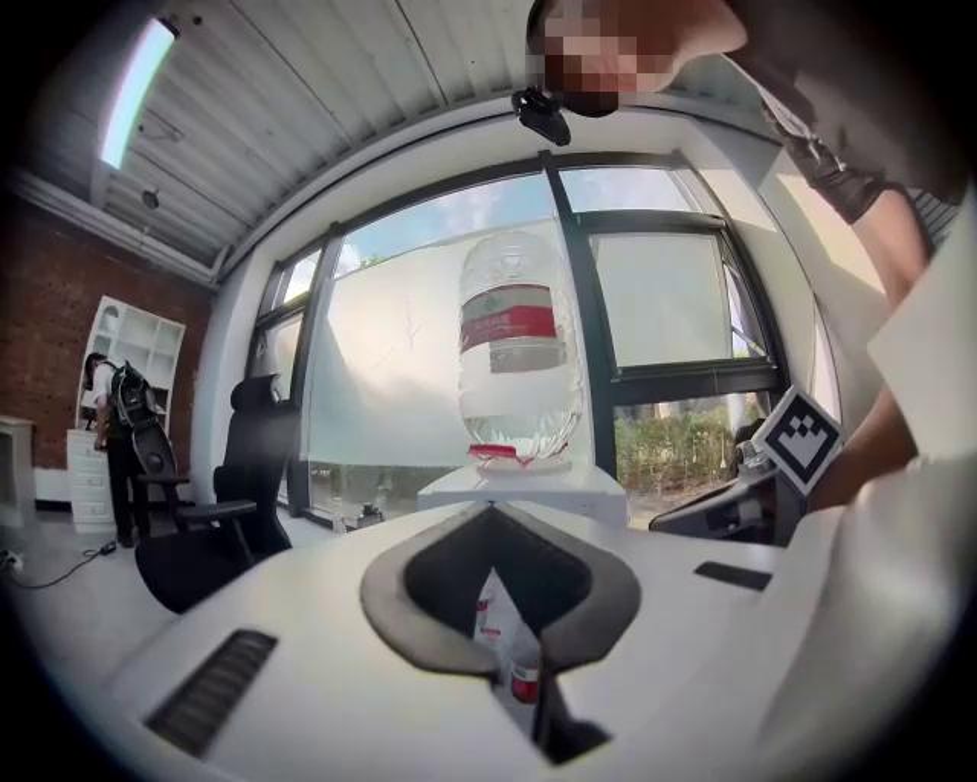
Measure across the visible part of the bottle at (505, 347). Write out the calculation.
True span ≈ 21.1 cm
Endpoints: (460, 347), (576, 347)
Span in the image = 576 − 460 = 116 px
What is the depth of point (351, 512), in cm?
99.2
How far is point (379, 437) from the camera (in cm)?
108.1
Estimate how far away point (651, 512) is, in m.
0.760
